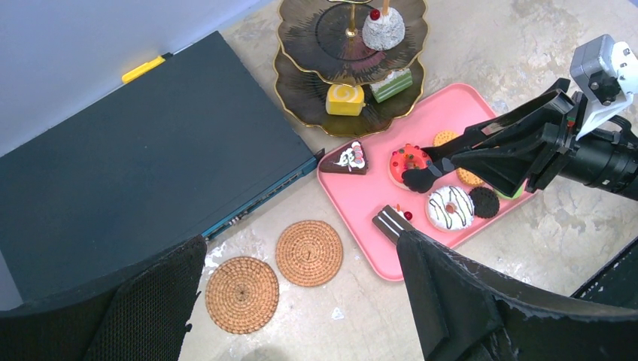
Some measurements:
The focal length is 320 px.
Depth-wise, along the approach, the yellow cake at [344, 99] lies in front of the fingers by 35.2 centimetres.
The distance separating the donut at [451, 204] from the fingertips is 37.7 centimetres.
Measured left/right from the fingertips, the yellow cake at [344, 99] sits 4.0 centimetres right.
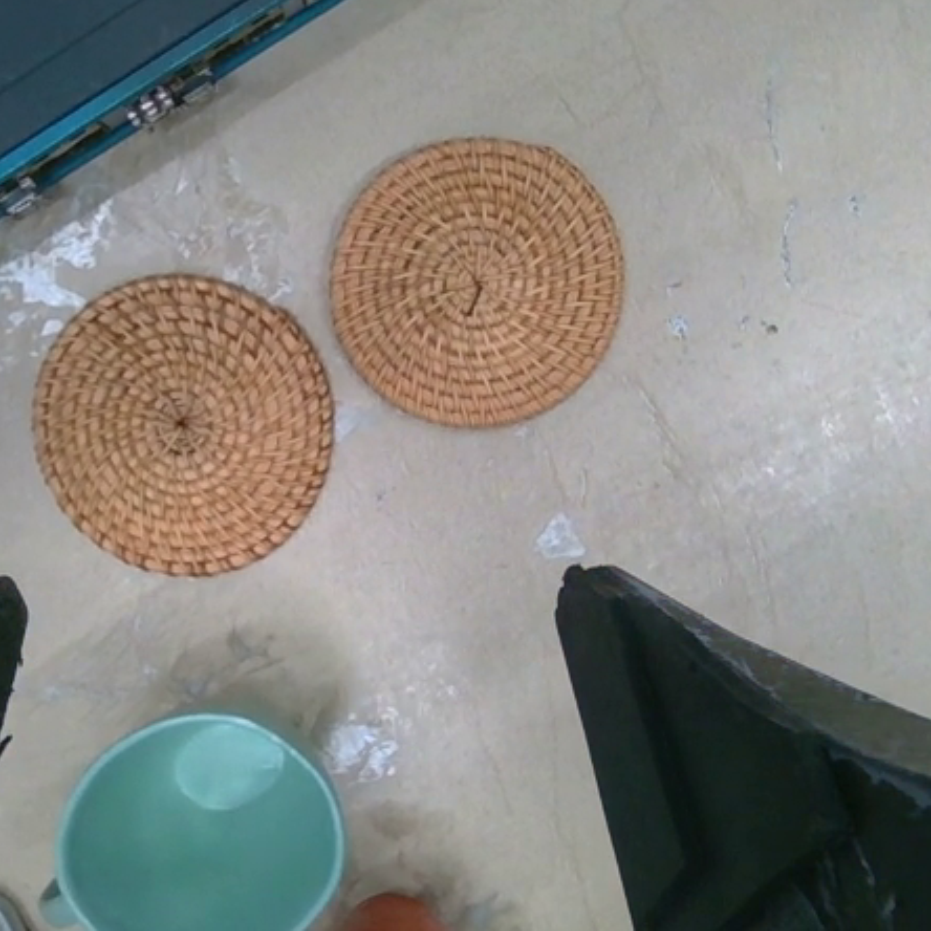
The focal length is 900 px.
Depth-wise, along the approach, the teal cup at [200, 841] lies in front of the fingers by 3.0 centimetres.
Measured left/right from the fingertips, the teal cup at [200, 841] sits 4.8 centimetres left.
